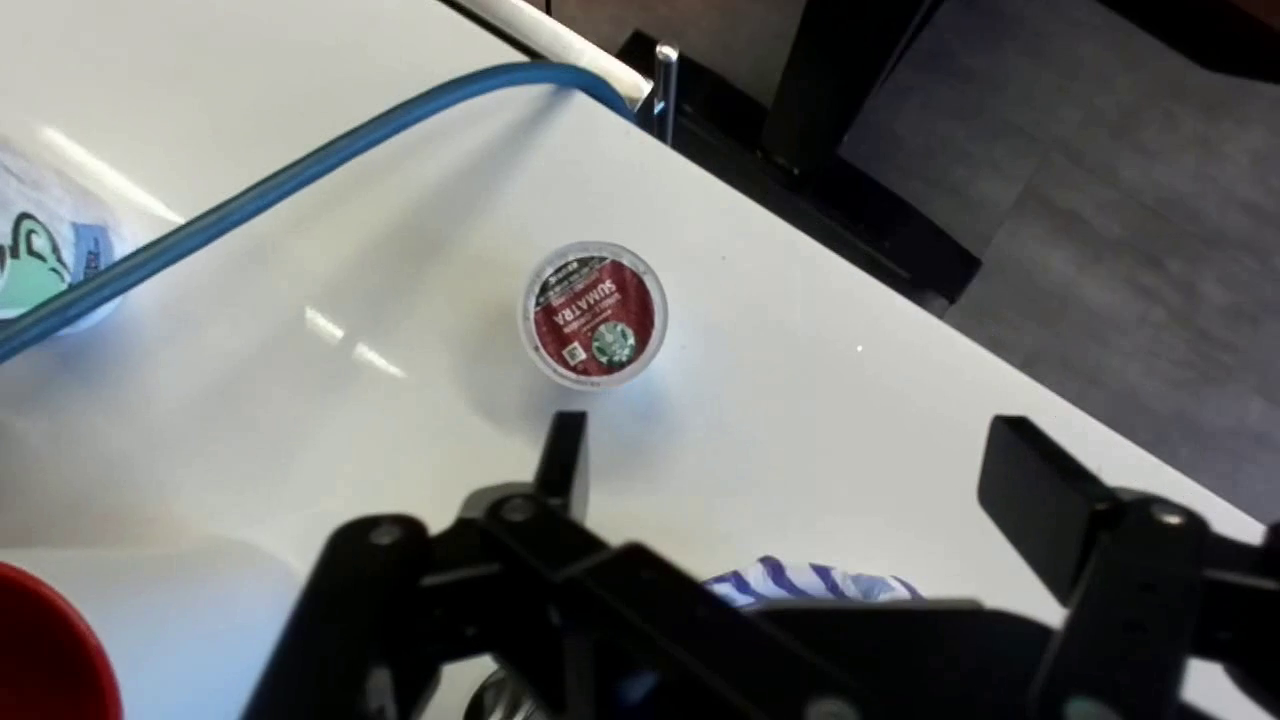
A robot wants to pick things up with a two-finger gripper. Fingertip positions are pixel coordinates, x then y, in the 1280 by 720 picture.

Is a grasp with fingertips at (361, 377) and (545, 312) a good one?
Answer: No

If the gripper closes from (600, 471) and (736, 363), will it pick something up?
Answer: No

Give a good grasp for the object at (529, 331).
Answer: [[507, 363], [689, 296]]

